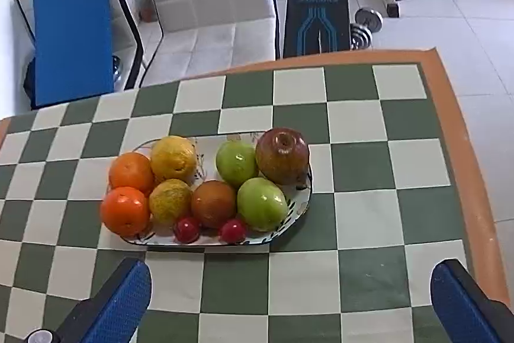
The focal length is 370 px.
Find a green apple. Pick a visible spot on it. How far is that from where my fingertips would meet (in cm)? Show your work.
Where the fingertips would meet: pixel (291, 260), depth ≈ 12.9 cm
Green apple: pixel (260, 200), depth ≈ 39.5 cm
Forward = object depth - fingertip depth = 39.5 - 12.9 = 26.6 cm
Right of the fingertips ≈ -3.1 cm
Down from the fingertips ≈ 0.7 cm
Total distance = √(forward² + right² + down²) = √(26.6² + (-3.1)² + 0.7²) = 26.8 cm
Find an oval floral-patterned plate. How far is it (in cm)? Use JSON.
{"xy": [296, 195], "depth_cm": 43.4}
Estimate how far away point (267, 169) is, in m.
0.411
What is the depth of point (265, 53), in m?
1.052
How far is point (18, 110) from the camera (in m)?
1.009
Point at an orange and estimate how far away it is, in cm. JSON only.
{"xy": [125, 213], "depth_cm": 39.1}
